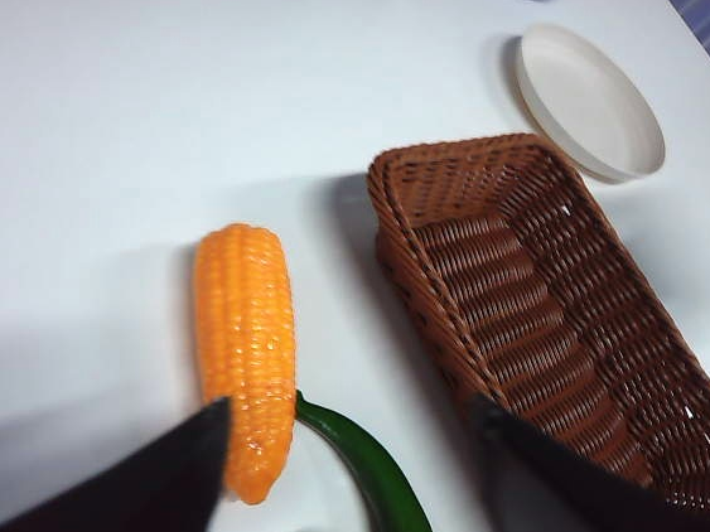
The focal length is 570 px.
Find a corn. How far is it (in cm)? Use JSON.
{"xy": [244, 356], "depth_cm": 25.3}
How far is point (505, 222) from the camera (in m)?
0.44
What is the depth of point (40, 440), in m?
0.25
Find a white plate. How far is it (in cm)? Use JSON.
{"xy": [588, 102], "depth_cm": 64.0}
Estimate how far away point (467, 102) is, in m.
0.53
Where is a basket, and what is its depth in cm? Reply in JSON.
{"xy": [556, 313], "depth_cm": 41.5}
